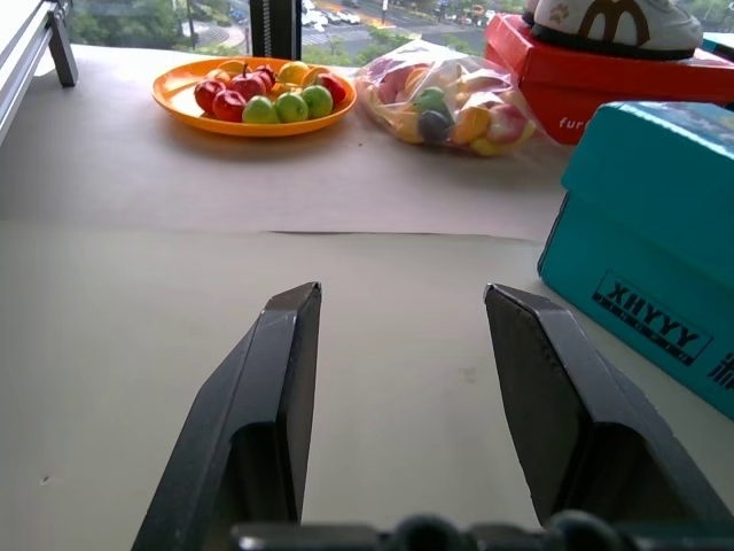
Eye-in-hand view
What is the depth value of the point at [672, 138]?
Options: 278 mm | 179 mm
179 mm
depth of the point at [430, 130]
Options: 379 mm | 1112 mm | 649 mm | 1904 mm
379 mm
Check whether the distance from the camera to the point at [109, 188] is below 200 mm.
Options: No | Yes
No
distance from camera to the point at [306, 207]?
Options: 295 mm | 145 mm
295 mm
